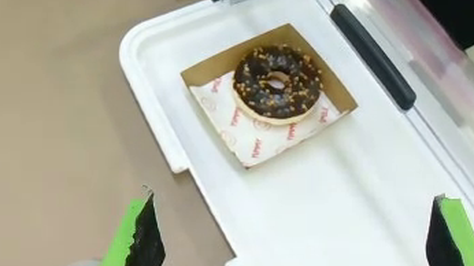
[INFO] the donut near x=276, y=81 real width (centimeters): 9.2
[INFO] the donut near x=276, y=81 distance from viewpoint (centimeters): 52.2
